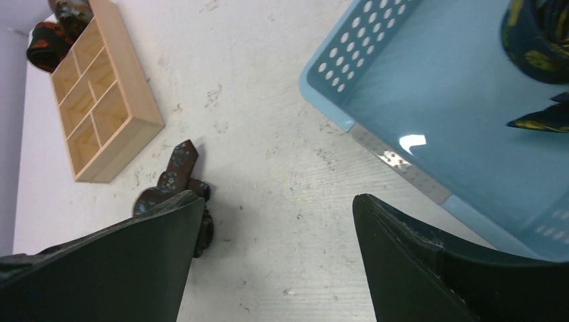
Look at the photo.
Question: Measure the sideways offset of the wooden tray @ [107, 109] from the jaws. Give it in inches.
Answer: Left by 10.6 inches.

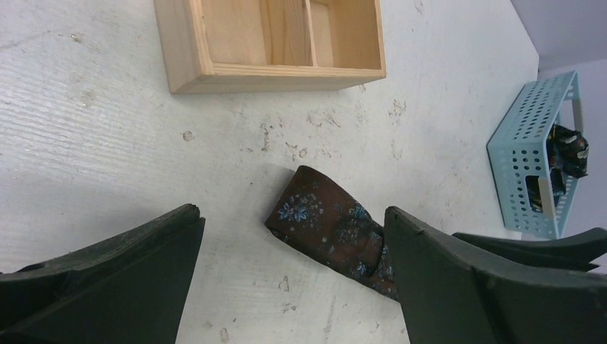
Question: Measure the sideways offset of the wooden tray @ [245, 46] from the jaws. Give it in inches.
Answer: Left by 1.5 inches.

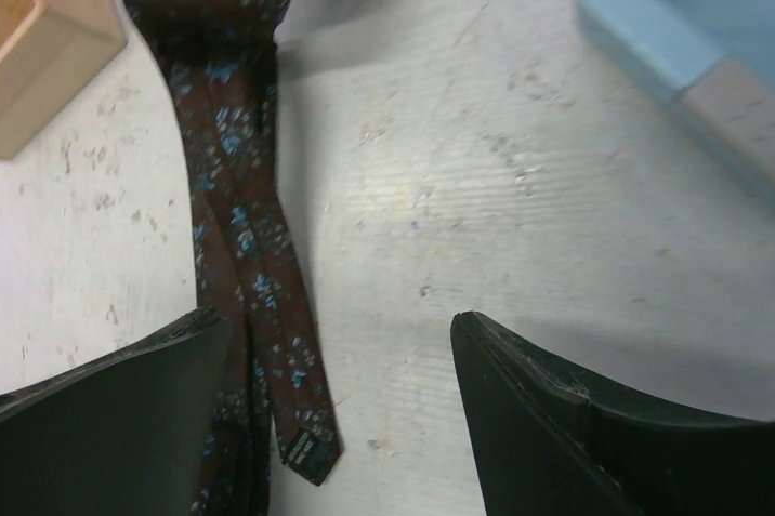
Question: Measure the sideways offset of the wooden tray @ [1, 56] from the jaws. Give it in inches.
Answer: Left by 8.1 inches.

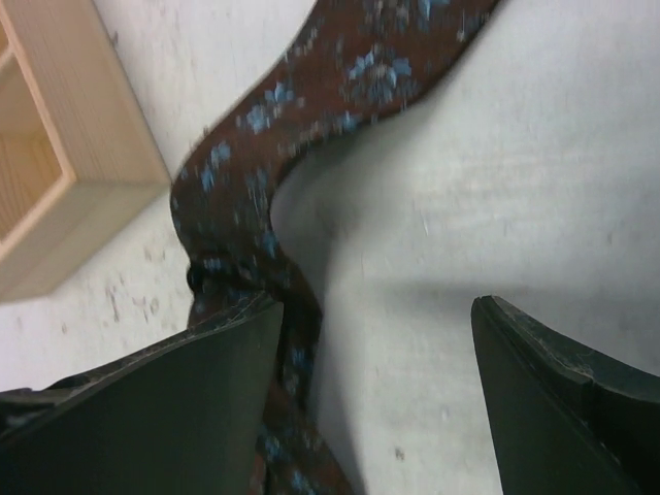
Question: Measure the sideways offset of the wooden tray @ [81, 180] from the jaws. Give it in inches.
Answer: Left by 5.5 inches.

